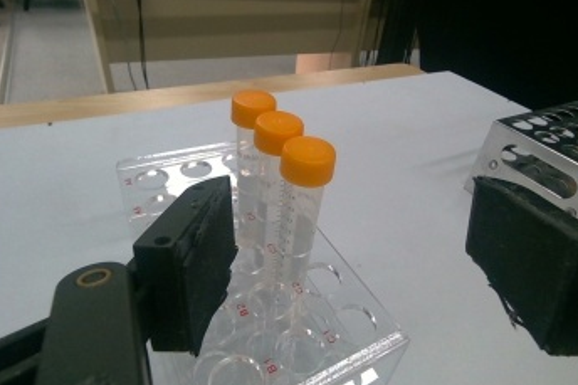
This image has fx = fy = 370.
What's the cap near (308,160)'s width? Answer in a sentence.
Measured across, the cap near (308,160) comes to 0.8 inches.
Distance between the slanted tube near (252,101) and the cap near (308,160) please
Answer in a sentence.
The distance separating the slanted tube near (252,101) and the cap near (308,160) is roughly 2.1 inches.
Of the slanted tube near (252,101) and the cap near (308,160), which has the smaller depth? Answer in a sentence.
In the depth comparison of the slanted tube near (252,101) and the cap near (308,160), the closer one is the cap.
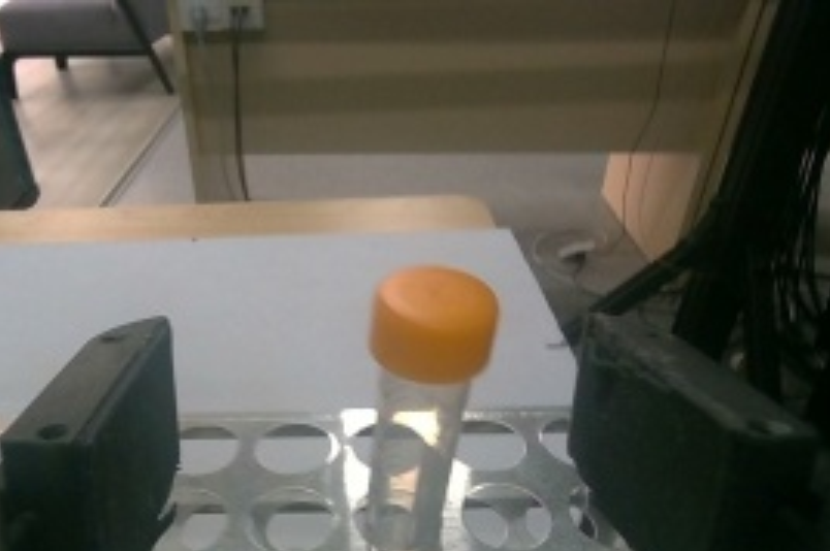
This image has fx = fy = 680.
What's the orange cap's width? Answer in a sentence.
Measured across, the orange cap comes to 0.8 inches.
